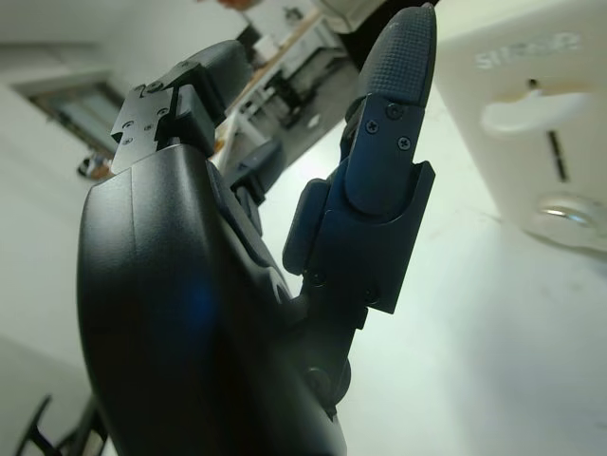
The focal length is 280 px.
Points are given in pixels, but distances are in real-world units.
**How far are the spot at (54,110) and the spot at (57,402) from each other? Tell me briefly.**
Close to 2174 millimetres.

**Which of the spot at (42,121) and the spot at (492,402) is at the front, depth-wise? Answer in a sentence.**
I'd say the spot at (492,402).

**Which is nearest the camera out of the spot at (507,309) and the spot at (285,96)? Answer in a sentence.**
It's the spot at (507,309).

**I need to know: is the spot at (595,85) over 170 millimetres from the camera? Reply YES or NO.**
NO

